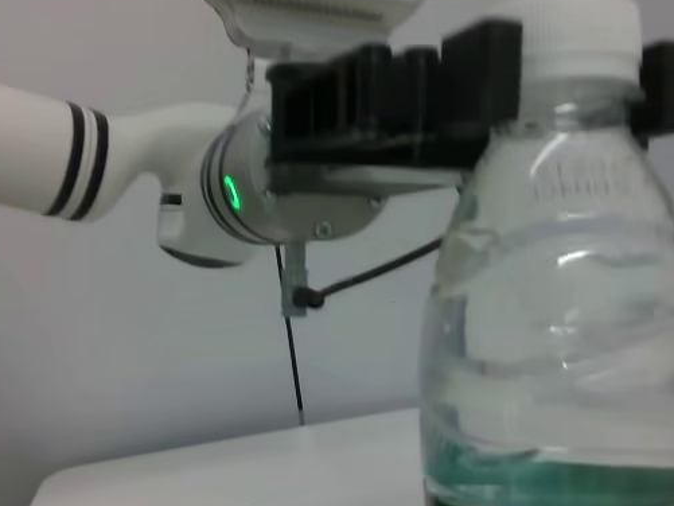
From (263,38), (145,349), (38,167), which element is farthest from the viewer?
(145,349)

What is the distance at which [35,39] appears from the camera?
2.153 ft

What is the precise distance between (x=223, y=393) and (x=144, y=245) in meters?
0.156

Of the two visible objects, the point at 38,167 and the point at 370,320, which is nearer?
the point at 38,167

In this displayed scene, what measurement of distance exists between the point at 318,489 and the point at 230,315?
0.190 meters

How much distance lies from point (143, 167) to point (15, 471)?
48.2 cm

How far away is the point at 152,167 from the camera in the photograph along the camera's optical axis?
34.9 centimetres

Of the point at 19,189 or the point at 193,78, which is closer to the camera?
the point at 19,189

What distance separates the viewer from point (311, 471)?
0.638m

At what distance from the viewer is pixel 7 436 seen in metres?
0.714

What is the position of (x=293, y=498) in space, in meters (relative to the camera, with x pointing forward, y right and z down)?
(0.600, -0.032, 0.182)

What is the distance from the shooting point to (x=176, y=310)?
719 mm

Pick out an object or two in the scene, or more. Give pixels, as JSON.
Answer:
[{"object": "bottle", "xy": [568, 364]}]

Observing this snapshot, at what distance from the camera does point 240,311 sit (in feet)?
2.403

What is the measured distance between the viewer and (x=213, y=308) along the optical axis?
727mm

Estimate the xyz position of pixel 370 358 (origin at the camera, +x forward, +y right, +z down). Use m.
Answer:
(0.767, 0.032, 0.100)

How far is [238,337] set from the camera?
2.419ft

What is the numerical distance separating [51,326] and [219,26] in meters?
0.287
